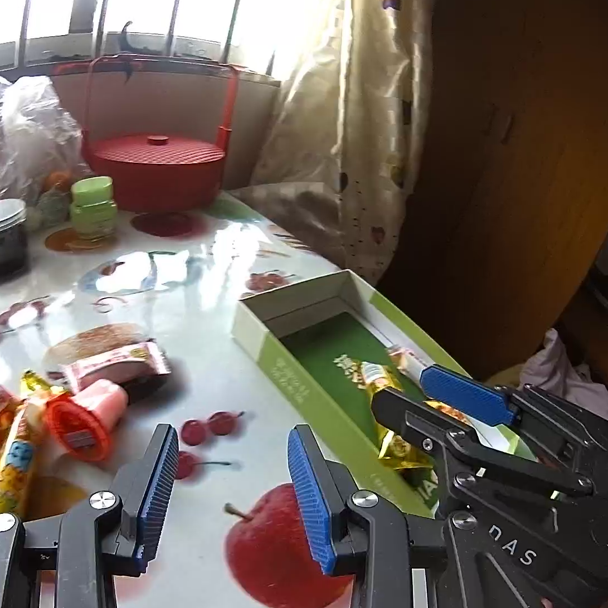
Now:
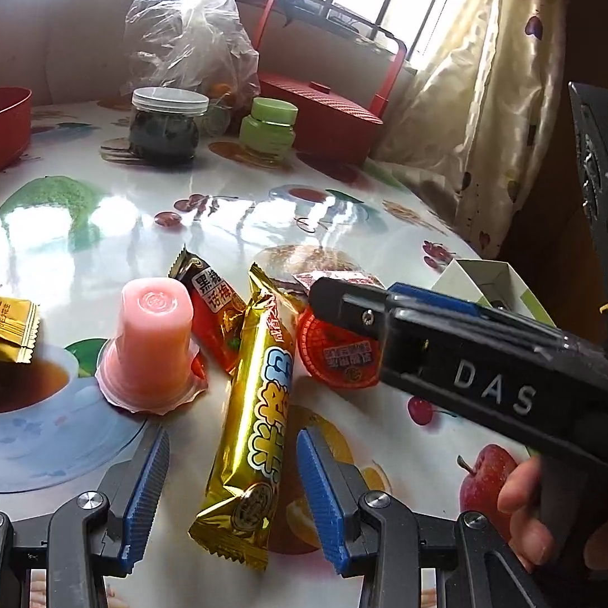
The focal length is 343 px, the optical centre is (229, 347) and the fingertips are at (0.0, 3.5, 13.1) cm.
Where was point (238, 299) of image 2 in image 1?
[15, 402]
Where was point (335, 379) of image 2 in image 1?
[81, 455]
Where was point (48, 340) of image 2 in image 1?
out of view
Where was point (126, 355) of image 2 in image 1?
out of view
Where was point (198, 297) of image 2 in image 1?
out of view
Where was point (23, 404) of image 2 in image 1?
out of view
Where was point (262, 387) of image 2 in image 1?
[2, 469]
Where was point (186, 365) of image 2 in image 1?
out of view
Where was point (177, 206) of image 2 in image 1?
out of view
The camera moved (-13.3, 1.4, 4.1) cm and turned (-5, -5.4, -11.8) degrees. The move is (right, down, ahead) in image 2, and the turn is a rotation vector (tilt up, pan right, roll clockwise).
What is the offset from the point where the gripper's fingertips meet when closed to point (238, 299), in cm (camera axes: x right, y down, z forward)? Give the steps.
Match in image 1: (15, 402)
Lens distortion: too large to triangulate
Estimated depth ≈ 17.0 cm
Right of the camera = (x − centre x) × depth / focal length = (238 − 229) × 17.0 / 343 = 0.4 cm
Down from the camera = (y − centre y) × depth / focal length = (299 − 347) × 17.0 / 343 = -2.4 cm
From the fingertips = (right, down, depth) − fingertips = (0.4, -2.4, 17.0) − (0.0, 3.5, 13.1) = (0.4, -5.9, 3.9) cm
If I closed now, would that point be between the fingertips? no
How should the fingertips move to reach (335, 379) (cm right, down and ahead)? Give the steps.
Match in image 1: (81, 455)
Lens distortion: too large to triangulate
Estimated depth ≈ 15.7 cm
Right of the camera ≈ 5.1 cm
Down from the camera ≈ 1.5 cm
From the fingertips = (right, down, depth) − fingertips = (5.1, 1.5, 15.7) − (0.0, 3.5, 13.1) = (5.1, -2.0, 2.6) cm
If I closed now, would that point be between the fingertips? no
